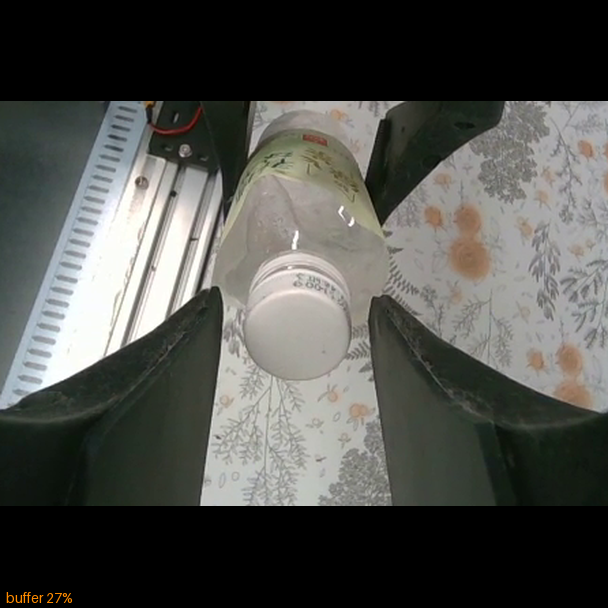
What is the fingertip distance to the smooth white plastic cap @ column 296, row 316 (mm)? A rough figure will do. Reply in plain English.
Measured from the fingertips, the smooth white plastic cap @ column 296, row 316 is 7 millimetres away.
